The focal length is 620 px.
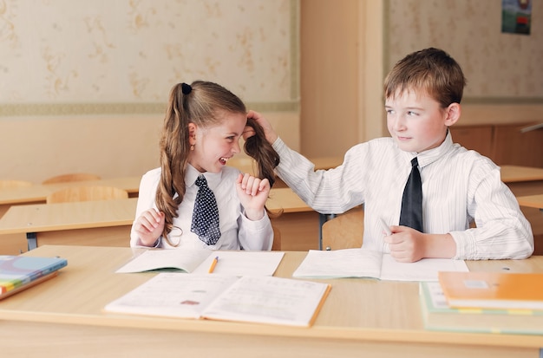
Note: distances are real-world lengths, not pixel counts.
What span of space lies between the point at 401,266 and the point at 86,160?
3.95m

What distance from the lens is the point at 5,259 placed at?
154 cm

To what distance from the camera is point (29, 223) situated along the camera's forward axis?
254cm

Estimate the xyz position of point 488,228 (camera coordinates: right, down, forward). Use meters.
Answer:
(0.57, 0.13, 1.62)

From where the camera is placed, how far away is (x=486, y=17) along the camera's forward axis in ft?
22.5

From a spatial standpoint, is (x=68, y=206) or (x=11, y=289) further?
(x=68, y=206)

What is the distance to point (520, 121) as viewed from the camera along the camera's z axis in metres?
7.18

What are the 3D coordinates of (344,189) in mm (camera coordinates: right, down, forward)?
(246, 35, 2074)

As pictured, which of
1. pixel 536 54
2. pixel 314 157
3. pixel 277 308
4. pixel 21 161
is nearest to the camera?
pixel 277 308

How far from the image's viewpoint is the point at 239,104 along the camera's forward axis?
2020 millimetres

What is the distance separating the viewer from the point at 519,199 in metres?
2.94

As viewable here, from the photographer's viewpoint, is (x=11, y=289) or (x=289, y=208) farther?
(x=289, y=208)

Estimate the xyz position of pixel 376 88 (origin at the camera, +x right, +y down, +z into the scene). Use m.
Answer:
(1.05, -0.91, 6.23)

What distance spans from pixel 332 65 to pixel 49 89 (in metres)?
2.77

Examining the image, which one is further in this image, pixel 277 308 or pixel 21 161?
pixel 21 161

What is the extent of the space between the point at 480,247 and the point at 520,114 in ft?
20.2

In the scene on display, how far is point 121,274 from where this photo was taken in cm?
153

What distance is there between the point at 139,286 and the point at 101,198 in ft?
6.97

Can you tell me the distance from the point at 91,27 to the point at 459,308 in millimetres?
4393

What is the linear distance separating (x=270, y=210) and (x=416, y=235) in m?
1.24

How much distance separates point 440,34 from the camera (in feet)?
21.5

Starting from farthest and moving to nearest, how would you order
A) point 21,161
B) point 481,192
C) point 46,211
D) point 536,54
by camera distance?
point 536,54, point 21,161, point 46,211, point 481,192

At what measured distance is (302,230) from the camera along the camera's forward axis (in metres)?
2.95
